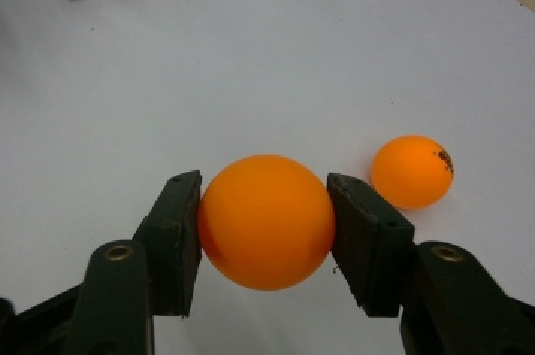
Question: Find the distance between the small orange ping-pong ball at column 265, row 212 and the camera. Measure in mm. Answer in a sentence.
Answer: The small orange ping-pong ball at column 265, row 212 is at a depth of 78 mm.

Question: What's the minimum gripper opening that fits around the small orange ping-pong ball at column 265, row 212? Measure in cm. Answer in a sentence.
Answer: The real width of the small orange ping-pong ball at column 265, row 212 is roughly 3.5 cm.

